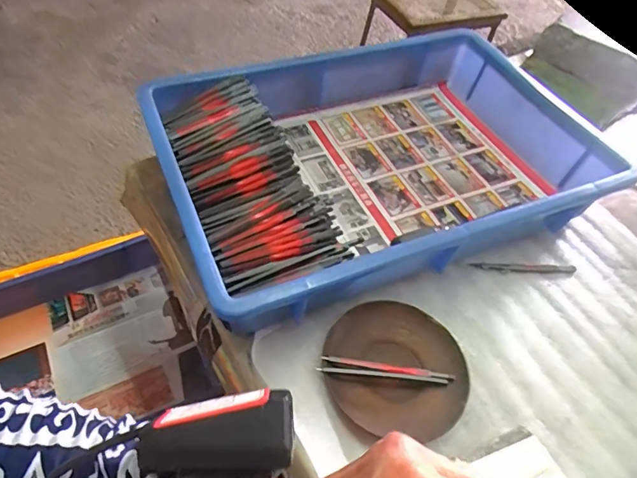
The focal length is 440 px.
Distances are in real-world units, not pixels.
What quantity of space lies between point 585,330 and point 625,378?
47 millimetres

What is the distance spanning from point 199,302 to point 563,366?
0.326 metres

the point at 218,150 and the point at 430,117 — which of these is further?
the point at 430,117

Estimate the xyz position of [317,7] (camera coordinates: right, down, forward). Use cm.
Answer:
(-0.6, -93.3, 180.2)

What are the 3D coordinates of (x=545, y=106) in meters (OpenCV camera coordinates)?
(0.256, -0.150, 0.525)

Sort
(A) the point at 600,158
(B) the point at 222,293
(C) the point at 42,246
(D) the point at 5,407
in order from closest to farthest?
1. (D) the point at 5,407
2. (B) the point at 222,293
3. (A) the point at 600,158
4. (C) the point at 42,246

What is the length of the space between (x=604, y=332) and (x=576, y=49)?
18.17 inches

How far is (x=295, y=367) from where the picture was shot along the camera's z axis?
35.5cm

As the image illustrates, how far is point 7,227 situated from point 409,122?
966 mm

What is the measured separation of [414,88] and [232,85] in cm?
26.6

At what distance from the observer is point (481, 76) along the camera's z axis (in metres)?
0.584

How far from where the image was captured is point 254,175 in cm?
41.1

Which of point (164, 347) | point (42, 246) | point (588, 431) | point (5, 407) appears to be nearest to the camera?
point (5, 407)

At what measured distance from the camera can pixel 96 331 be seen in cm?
64.8

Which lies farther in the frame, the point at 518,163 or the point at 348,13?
the point at 348,13

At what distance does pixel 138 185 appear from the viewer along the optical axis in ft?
1.566

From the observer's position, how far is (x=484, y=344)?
1.315ft

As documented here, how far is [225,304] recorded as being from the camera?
0.312m

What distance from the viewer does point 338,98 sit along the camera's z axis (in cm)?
56.1

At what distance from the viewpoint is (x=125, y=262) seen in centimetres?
69.6

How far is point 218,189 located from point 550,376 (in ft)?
1.093

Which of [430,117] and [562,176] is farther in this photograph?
[430,117]

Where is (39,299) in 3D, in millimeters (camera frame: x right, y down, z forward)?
(-427, 92, 650)
